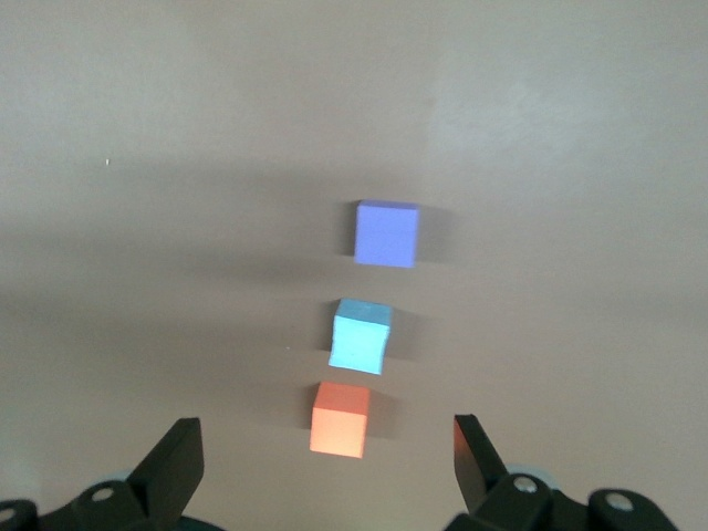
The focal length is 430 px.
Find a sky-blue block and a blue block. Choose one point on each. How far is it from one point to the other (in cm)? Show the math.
Sky-blue block: pixel (362, 323), depth ≈ 46.4 cm
Blue block: pixel (387, 224), depth ≈ 42.8 cm
Offset across the image ≈ 10.7 cm
Depth offset = 46.4 − 42.8 = 3.6 cm
Distance = √(offset across the image² + depth offset²) = √(10.7² + 3.6²) = 11.3 cm
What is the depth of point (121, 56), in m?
0.464
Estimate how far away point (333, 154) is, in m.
0.469
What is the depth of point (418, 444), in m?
0.558
